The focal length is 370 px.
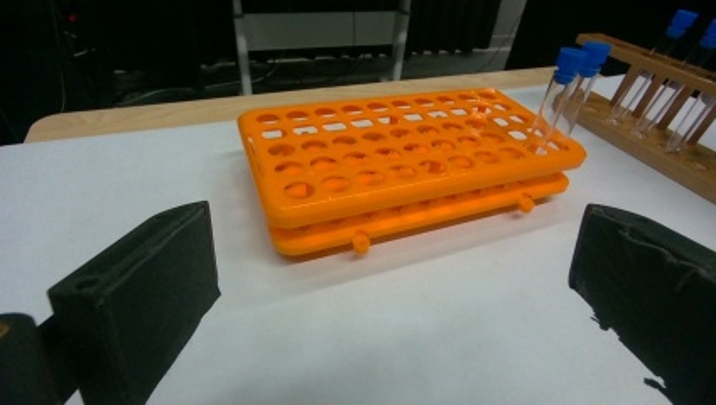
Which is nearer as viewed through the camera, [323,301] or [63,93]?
[323,301]

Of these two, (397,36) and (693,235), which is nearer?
(693,235)

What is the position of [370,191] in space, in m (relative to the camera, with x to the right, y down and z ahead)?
(0.007, -0.007, 0.220)

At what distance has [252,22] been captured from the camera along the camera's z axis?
5.041 feet

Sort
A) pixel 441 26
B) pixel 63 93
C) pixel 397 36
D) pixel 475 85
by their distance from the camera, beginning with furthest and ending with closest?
1. pixel 441 26
2. pixel 397 36
3. pixel 63 93
4. pixel 475 85

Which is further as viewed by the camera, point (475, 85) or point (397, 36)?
point (397, 36)

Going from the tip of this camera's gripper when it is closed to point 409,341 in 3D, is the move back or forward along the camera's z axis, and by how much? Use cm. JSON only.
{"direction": "forward", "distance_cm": 8.5}

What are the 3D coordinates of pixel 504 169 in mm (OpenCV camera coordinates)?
(100, -23, 252)

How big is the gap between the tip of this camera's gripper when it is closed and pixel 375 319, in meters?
0.111

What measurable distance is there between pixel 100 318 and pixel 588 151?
1.408 feet

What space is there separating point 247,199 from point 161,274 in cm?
21.6

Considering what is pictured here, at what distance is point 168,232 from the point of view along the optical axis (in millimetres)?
71

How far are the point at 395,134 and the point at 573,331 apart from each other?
17.5 cm

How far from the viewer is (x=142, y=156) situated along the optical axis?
12.13 inches

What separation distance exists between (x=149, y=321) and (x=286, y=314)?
5.83 inches

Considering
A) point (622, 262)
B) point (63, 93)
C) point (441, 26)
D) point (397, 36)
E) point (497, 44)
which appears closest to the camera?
point (622, 262)

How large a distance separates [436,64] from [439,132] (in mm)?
2260

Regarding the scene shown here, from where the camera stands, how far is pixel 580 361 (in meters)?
0.197

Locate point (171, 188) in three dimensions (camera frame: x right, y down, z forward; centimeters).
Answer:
(-14.3, -1.2, 28.0)

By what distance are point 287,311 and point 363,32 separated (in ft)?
5.876

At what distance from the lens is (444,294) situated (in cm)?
22.4

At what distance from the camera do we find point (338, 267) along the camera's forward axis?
0.770 feet

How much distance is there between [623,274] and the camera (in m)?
0.072

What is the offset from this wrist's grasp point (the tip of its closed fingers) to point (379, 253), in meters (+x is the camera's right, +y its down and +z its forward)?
(0.004, 0.027, 0.132)

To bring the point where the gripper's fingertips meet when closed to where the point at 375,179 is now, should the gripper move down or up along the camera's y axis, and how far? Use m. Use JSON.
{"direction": "up", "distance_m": 0.022}

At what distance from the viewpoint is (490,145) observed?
0.271 m

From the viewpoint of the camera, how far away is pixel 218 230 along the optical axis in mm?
251
